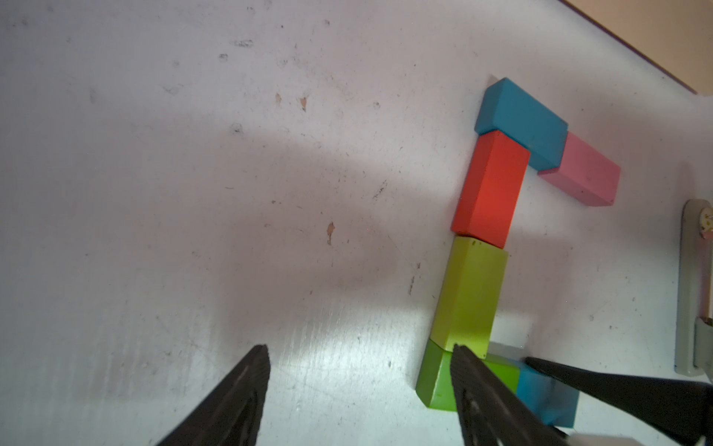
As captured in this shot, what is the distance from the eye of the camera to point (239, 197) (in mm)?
115

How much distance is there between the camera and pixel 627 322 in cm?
20.4

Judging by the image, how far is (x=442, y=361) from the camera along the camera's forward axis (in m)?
0.13

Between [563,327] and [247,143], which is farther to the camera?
[563,327]

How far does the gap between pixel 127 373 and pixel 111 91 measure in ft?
0.35

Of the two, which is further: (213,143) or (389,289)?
(389,289)

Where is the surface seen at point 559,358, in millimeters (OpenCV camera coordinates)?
(146, 94, 180)

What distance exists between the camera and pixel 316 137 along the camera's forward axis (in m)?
0.13

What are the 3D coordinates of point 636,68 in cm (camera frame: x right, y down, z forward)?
(23.2, -11.7, 20.6)

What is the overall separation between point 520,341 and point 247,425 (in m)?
0.17

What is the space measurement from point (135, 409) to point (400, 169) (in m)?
0.16

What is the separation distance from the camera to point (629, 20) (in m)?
0.18

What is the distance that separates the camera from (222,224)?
0.11 meters

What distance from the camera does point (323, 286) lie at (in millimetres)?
127

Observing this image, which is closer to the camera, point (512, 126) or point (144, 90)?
point (144, 90)

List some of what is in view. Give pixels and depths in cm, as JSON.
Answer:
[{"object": "white table", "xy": [194, 194], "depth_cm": 11.0}]

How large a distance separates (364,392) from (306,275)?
69 mm

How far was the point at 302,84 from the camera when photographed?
0.405 ft
